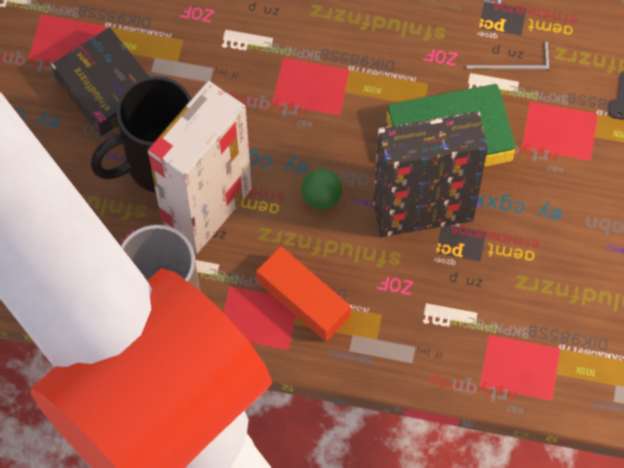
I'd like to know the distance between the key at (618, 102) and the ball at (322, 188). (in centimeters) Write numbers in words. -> Thirty-one centimetres
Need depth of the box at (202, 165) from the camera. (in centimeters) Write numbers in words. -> One hundred sixty-seven centimetres
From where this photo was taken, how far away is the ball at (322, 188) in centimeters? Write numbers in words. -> One hundred eighty centimetres
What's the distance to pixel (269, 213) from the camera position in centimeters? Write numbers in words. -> One hundred eighty-three centimetres
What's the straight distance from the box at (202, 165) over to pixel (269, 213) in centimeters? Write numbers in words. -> Eighteen centimetres
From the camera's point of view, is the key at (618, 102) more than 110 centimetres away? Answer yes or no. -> Yes
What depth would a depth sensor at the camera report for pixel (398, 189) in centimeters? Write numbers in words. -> One hundred seventy-two centimetres
